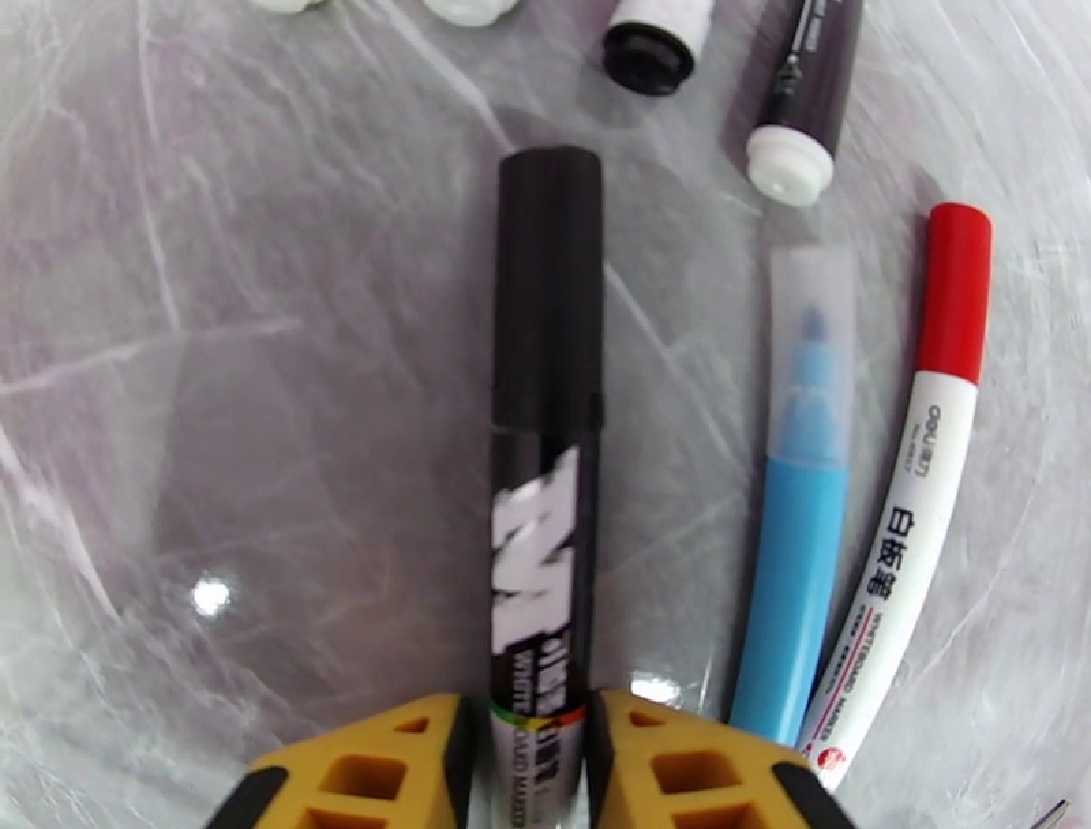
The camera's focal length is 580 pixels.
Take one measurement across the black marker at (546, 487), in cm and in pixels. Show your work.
Real span ≈ 1.4 cm
Opposite edges: (493, 486), (596, 489)
Span in pixels = √((596 − 493)² + (489 − 486)²) = 103 px
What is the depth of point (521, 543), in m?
0.074
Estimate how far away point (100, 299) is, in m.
0.069
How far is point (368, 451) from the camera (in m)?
0.082
